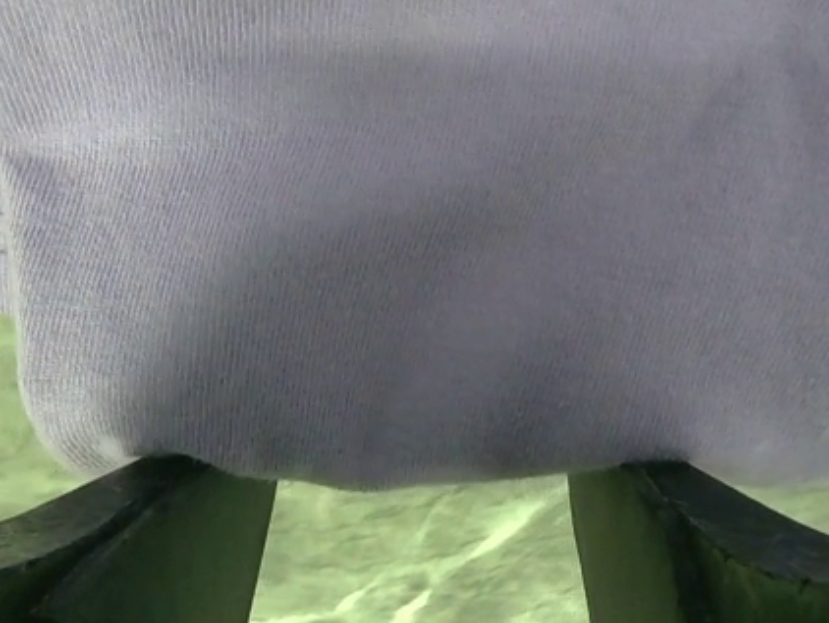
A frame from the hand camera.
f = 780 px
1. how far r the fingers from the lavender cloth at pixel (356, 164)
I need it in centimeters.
6.3 cm
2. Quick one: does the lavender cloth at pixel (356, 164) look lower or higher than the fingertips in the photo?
higher
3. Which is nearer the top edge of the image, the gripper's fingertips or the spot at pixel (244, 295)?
the spot at pixel (244, 295)
